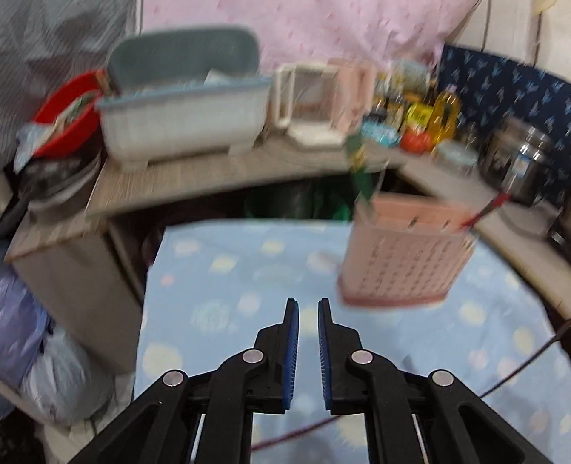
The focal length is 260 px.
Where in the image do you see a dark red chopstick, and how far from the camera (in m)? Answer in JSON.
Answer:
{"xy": [298, 433], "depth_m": 0.207}

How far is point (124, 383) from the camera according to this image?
2.563ft

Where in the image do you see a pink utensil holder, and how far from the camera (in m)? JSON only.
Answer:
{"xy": [406, 251], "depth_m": 0.284}

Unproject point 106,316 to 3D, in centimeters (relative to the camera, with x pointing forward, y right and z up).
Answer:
(60.6, -53.0, -23.8)

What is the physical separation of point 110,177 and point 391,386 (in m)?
0.63

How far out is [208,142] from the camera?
54.9cm

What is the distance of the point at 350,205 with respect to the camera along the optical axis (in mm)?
878

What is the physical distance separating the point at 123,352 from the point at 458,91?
1.77 m

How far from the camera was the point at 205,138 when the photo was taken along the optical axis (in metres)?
0.53

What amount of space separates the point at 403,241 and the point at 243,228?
288mm

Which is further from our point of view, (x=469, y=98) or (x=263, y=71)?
(x=469, y=98)

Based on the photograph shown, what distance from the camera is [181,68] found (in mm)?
579

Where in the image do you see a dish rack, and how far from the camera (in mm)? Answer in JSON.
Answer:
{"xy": [180, 106], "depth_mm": 453}

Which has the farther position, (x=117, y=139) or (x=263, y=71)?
(x=263, y=71)

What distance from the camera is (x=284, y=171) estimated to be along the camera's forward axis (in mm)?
536

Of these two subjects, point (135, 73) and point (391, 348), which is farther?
point (135, 73)

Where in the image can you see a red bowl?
[60, 106]

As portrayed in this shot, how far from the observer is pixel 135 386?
8.57 inches

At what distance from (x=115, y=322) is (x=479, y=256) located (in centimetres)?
97.1

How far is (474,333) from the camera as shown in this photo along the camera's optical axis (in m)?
0.30

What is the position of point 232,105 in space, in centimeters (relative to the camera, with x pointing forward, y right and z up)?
(50.2, -11.6, 26.7)
